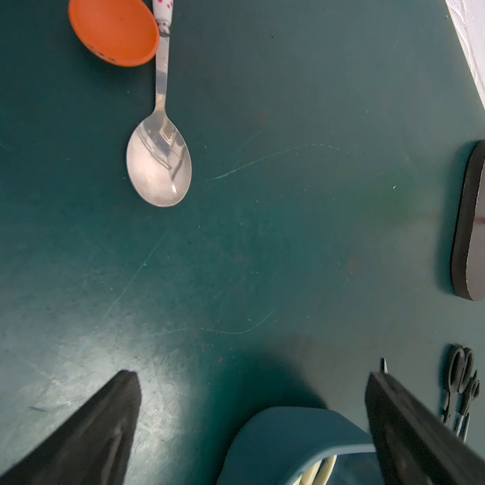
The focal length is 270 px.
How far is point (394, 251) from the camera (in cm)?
30.3
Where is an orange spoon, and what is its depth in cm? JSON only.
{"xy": [116, 27], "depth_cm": 13.7}
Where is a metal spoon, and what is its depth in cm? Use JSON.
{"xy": [157, 150], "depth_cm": 14.7}
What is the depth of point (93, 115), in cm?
14.6
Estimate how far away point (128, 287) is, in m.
0.164
